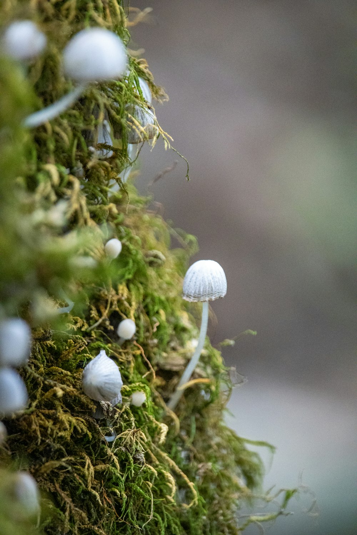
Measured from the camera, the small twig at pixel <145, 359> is 116 mm away.
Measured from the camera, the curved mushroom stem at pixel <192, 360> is 122 mm away.
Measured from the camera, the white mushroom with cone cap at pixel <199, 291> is 112 mm away.
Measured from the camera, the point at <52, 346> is 97 mm away.
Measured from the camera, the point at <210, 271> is 112 mm away.
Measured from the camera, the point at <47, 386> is 93 mm away.
